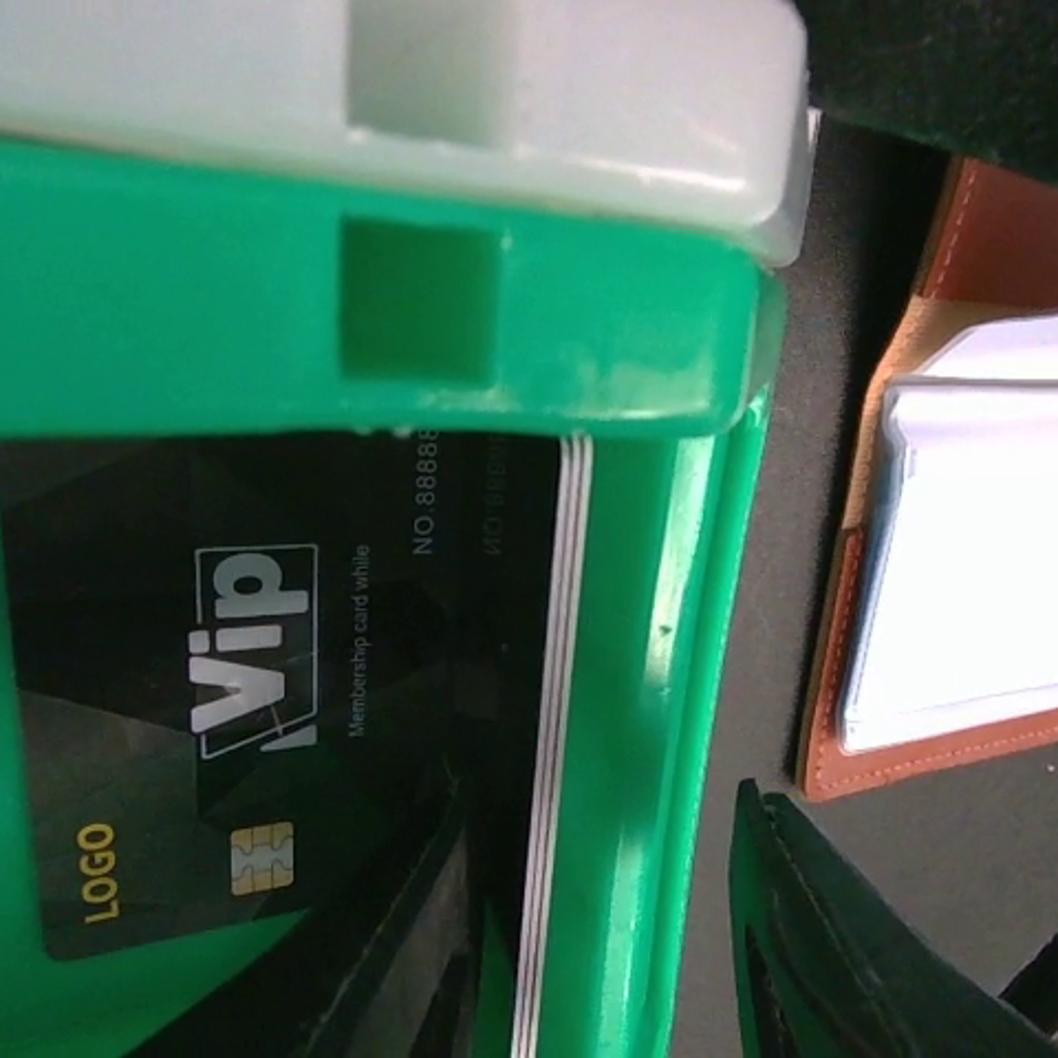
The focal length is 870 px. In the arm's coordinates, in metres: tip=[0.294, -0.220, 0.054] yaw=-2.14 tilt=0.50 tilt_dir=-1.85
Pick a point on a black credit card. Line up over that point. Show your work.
Black credit card: pixel (276, 633)
Spot straight below the gripper: (609, 834)
Offset right in the image ≈ -0.029 m
Offset up in the image ≈ 0.015 m
Image right, in the arm's axes = (cos(yaw), sin(yaw)) = (cos(-2.14), sin(-2.14)) = (-0.539, -0.842)
Image up, in the arm's axes = (-sin(yaw), cos(yaw)) = (0.842, -0.539)
Move = offset right × image right + offset up × image up = -0.029 × (-0.539, -0.842) + 0.015 × (0.842, -0.539) = (0.028, 0.016) m
Target = tip + move = (0.294, -0.220) + (0.028, 0.016) = (0.322, -0.204) m
Length of the move = √(0.028² + 0.016²) = 0.032 m
Lined up before moving (within 0.02 m)? 0.032 ≥ 0.02, so no
